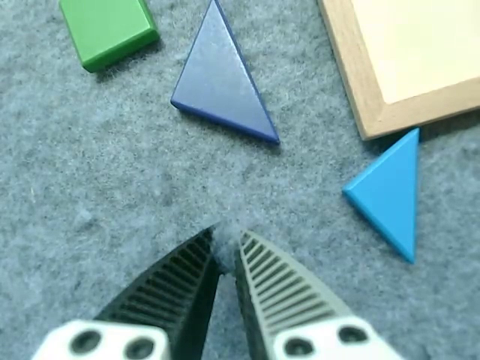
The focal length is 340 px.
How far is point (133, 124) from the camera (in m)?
0.145
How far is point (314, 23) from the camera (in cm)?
13.6
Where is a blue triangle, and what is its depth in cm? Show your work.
Pixel: (215, 89)
Edge pixels: (172, 104), (248, 70)
Span in the image = √((248 − 172)² + (104 − 70)²) = 83 px
True span ≈ 3.2 cm
Distance = focal length × true span / span in the image = 340 × 3.2 / 83 = 13.1 cm
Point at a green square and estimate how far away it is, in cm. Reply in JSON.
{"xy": [109, 29], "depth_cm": 14.2}
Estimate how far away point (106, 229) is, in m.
0.143
